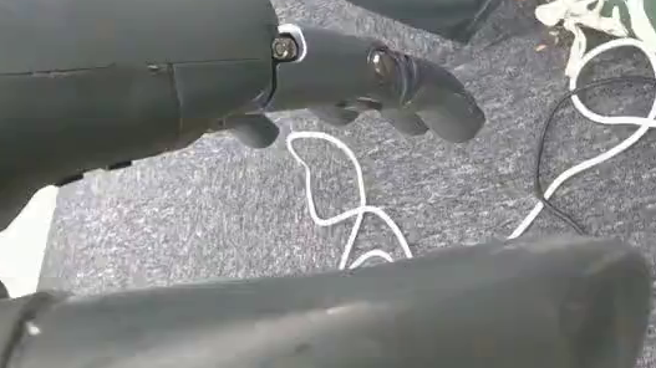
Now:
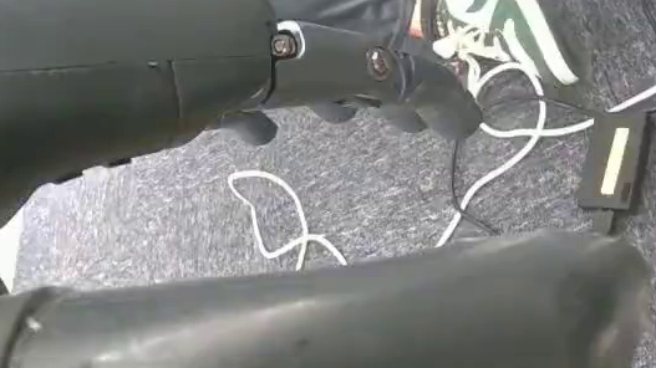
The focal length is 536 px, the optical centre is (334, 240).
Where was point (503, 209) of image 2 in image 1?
[594, 204]
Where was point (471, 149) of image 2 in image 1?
[563, 133]
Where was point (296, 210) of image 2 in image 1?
[355, 177]
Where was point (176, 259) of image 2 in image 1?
[219, 213]
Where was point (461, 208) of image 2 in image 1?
[544, 197]
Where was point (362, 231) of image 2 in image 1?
[426, 209]
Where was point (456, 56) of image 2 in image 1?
[560, 25]
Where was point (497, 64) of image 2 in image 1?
[609, 38]
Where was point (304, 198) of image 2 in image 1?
[364, 165]
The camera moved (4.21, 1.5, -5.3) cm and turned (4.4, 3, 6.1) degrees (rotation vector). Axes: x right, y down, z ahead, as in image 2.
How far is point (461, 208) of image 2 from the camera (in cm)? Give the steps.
In image 1: (544, 197)
Lens distortion: small
Corrected for the turn = (544, 197) rotated by (-4.4, -3, -6.1) degrees = (508, 219)
Parallax in x = 508 - 461 = 47 px
Pixels from centre = 508 - 334 = 174 px
Depth = (focal length * move right - pixels from centre * move ahead) / parallax = (536 * 4.21 - 174 * (-5.3)) / 47 = (2256.56 - (-922.2)) / 47 = 3178.76 / 47 = 67.6 cm
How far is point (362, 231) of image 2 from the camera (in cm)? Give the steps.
In image 1: (426, 209)
Lens distortion: small
Corrected for the turn = (426, 209) rotated by (-4.4, -3, -6.1) degrees = (396, 242)
Parallax in x = 396 - 362 = 34 px
Pixels from centre = 396 - 334 = 62 px
Depth = (focal length * move right - pixels from centre * move ahead) / parallax = (536 * 4.21 - 62 * (-5.3)) / 34 = (2256.56 - (-328.6)) / 34 = 2585.16 / 34 = 76.0 cm
